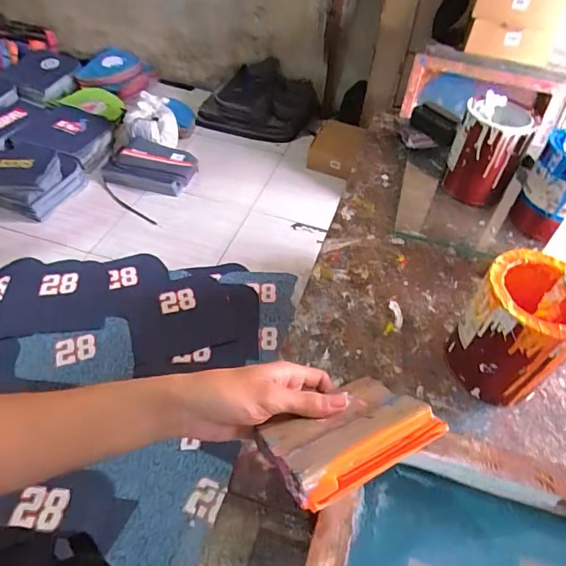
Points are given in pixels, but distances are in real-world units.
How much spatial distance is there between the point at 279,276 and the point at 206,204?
0.378 meters

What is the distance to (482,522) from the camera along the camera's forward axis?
0.407 metres

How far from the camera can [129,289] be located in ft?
4.313

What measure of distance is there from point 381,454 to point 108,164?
1543mm

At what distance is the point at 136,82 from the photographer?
1.934m

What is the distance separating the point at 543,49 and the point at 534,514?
135.3 centimetres

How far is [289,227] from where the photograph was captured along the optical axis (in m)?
1.543

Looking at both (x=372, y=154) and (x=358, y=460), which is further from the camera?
(x=372, y=154)

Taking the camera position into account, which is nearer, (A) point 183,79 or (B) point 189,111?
(B) point 189,111

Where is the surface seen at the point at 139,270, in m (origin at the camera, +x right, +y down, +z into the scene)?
(-0.436, -0.039, 1.369)

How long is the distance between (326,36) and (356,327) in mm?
1579

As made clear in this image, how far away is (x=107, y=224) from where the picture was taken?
1484 millimetres

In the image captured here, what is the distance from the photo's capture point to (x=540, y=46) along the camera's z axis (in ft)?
4.104

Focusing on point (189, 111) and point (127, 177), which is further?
point (189, 111)

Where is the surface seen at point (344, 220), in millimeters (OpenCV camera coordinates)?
(96, -98, 679)

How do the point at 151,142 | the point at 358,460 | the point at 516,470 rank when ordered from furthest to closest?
the point at 151,142, the point at 516,470, the point at 358,460

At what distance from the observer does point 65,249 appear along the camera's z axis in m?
1.415

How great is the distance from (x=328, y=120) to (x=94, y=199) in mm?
972

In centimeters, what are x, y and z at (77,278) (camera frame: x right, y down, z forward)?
(-60.2, -1.4, 132.7)

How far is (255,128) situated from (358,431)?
67.16 inches

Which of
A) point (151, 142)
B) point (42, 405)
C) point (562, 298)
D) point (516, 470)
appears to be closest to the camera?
point (42, 405)

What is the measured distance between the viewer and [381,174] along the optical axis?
2.497ft

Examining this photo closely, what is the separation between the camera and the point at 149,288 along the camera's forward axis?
132.8 centimetres
